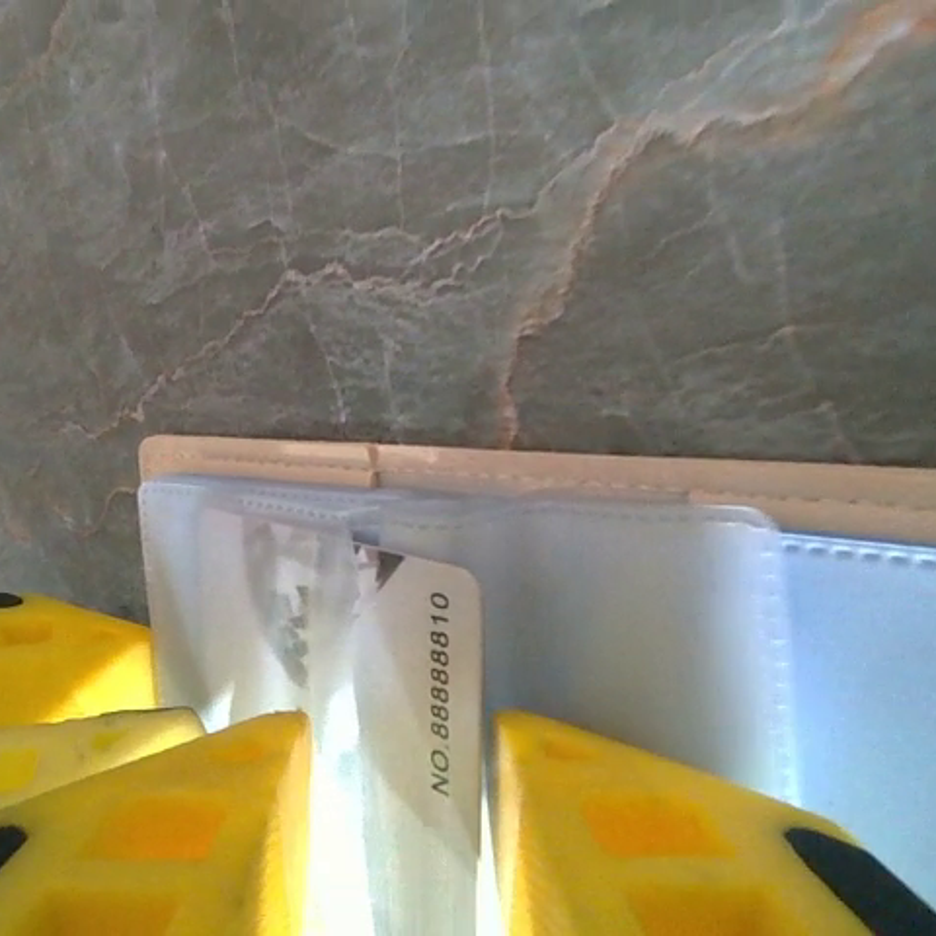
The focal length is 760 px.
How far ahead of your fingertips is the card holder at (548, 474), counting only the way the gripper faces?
14 mm
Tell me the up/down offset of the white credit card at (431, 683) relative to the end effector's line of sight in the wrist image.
9 mm up
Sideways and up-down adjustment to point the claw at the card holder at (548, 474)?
18 mm right; 30 mm up
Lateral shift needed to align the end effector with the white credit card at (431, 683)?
3 mm right
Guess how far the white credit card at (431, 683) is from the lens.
91 mm
